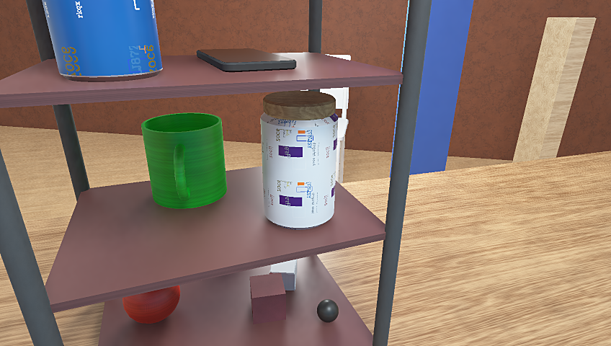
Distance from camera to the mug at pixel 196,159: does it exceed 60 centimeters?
No.
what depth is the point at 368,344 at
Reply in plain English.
Seen from the camera, the point at 368,344 lies at a depth of 44.9 centimeters.
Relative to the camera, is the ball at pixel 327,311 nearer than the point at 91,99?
No.
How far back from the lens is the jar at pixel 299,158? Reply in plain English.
Measured from the camera, the jar at pixel 299,158 is 35.1 centimeters away.
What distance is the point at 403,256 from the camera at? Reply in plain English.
From the viewpoint of this photo, the point at 403,256 is 63.1 centimeters away.
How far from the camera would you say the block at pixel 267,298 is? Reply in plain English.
Along the camera's viewing axis, the block at pixel 267,298 is 46.6 centimeters out.
